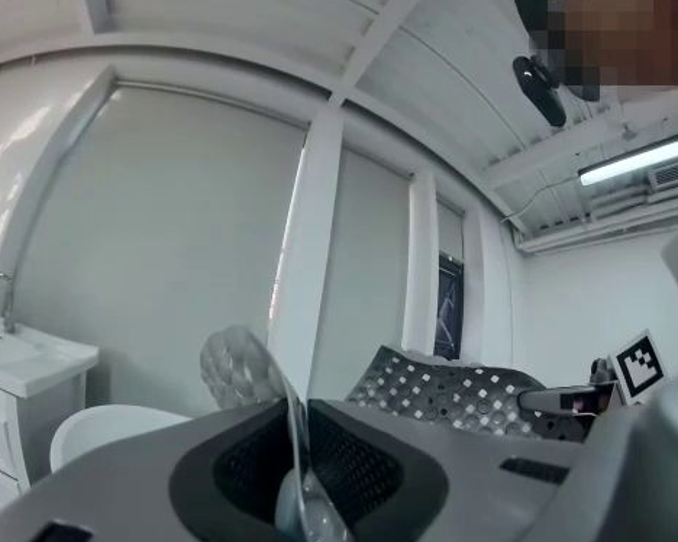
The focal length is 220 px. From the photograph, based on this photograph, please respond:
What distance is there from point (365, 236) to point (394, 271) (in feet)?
1.139

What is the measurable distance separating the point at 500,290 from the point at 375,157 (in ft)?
6.235

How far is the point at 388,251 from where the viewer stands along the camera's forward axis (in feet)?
5.509

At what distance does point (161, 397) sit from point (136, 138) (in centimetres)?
151.4

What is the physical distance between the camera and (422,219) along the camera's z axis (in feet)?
5.874

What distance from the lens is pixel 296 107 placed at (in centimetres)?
138.4

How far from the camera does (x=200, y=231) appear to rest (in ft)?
3.357

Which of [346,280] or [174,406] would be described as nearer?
[174,406]

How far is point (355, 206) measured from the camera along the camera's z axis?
1.599 meters

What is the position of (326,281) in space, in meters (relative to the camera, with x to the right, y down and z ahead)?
(-0.076, 0.067, 1.365)

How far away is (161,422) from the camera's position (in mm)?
577

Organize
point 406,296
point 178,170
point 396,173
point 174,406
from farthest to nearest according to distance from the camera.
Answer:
point 396,173
point 406,296
point 178,170
point 174,406

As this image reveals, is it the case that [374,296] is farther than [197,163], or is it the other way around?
[374,296]

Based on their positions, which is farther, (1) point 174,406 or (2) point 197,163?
(2) point 197,163

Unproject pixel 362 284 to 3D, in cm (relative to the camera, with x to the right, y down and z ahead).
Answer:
(16.3, 9.3, 150.0)

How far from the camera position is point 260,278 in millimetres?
1150

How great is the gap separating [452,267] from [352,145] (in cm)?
150.2

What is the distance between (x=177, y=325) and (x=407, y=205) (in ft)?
6.308

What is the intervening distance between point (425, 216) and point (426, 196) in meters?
0.194

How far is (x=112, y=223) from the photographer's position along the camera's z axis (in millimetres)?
775

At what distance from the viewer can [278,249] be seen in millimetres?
1236

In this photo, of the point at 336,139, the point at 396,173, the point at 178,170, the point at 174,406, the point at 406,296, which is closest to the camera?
the point at 174,406

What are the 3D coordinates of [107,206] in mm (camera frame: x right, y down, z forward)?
(-1198, -388, 770)
